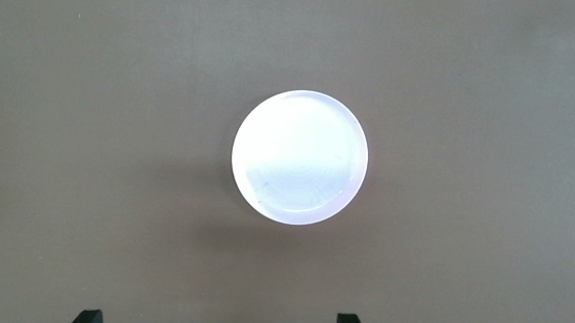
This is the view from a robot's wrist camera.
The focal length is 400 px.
Does the round white plate measure less than 100 mm from side to side?
[1] No [2] Yes
[1] No
Depth to the round white plate, please.
[1] 545 mm [2] 307 mm
[1] 545 mm
